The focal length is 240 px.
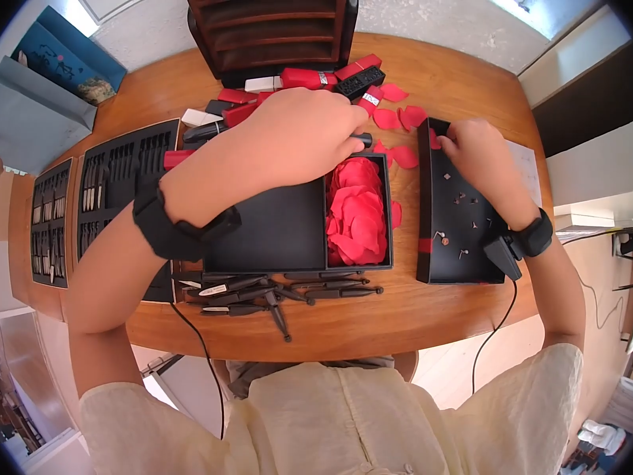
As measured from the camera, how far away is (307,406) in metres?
0.240

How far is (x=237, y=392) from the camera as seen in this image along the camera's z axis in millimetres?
390

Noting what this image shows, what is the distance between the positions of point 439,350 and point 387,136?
107.9 cm

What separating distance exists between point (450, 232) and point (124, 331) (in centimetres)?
39.9

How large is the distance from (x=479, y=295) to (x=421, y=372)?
96.6 cm

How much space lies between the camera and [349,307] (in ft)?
0.910

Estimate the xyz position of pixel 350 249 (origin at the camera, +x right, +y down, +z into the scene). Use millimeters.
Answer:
(34, 12, 243)

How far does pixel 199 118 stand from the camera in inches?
10.41

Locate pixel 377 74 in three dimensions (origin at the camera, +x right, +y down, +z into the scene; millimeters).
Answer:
(83, -220, 267)

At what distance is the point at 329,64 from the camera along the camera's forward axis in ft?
0.872

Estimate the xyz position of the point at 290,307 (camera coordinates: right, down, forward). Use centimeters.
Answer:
(-3.1, 8.3, 28.0)

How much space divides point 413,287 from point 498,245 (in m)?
0.116

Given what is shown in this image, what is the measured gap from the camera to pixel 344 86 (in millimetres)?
266

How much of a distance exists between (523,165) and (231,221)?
1.414 feet

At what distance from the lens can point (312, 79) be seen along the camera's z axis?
0.826 feet

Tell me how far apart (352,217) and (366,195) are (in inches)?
1.11

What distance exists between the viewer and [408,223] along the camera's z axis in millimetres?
282

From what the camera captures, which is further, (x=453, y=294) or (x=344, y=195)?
(x=453, y=294)

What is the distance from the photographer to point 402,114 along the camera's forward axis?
0.283 meters
